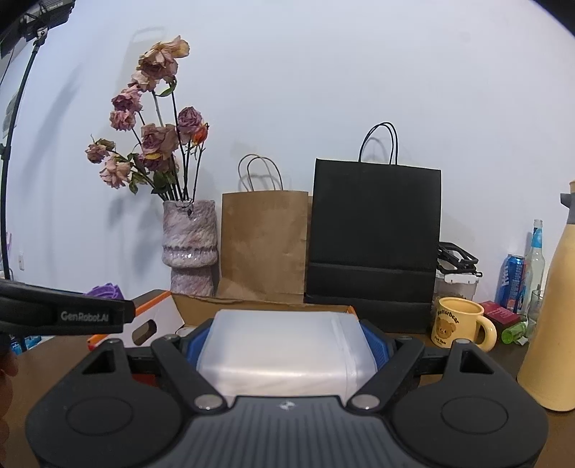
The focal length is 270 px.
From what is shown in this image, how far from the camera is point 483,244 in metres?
0.53

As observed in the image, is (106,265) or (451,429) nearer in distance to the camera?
(451,429)

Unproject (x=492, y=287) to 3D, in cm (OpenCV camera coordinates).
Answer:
(52.3, 6.9, 53.8)

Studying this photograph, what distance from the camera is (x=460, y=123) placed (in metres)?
0.48

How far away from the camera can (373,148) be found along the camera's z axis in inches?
21.38

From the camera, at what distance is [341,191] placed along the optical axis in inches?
18.72

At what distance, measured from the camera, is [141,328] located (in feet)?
1.13

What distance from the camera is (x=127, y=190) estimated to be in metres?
0.68

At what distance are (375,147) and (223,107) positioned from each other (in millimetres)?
387

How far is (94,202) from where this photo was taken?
719 mm

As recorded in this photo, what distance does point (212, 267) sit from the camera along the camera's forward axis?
637 millimetres

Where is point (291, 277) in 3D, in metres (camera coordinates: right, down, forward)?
(0.006, 0.035, 0.547)

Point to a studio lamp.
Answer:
(36,14)

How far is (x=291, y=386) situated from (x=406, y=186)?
0.46m

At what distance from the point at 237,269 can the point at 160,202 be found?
310 mm

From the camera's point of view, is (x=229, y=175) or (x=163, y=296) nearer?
(x=163, y=296)

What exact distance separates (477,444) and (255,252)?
543 mm

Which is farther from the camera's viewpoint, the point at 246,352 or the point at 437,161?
the point at 437,161
